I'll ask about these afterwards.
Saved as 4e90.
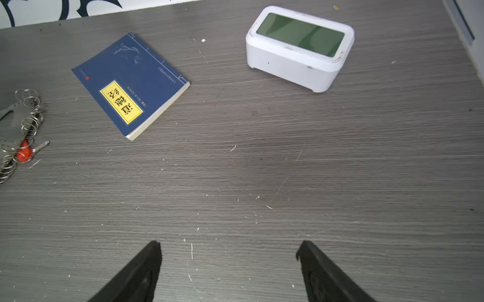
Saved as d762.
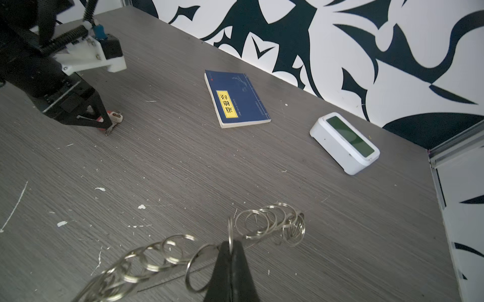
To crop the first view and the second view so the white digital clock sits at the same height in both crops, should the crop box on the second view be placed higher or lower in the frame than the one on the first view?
lower
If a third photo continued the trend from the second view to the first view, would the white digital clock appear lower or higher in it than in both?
higher
